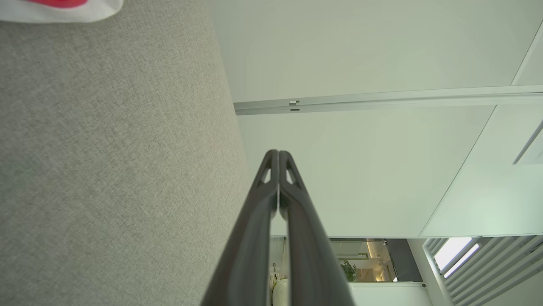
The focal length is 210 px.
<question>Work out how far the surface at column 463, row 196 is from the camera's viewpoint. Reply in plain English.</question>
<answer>That's 101.2 centimeters.</answer>
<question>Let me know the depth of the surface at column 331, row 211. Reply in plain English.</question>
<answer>114.7 centimeters or so.</answer>
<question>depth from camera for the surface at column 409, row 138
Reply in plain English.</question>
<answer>About 80.2 centimeters from the camera.</answer>
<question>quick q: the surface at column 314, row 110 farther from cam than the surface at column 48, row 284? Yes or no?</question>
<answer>yes</answer>
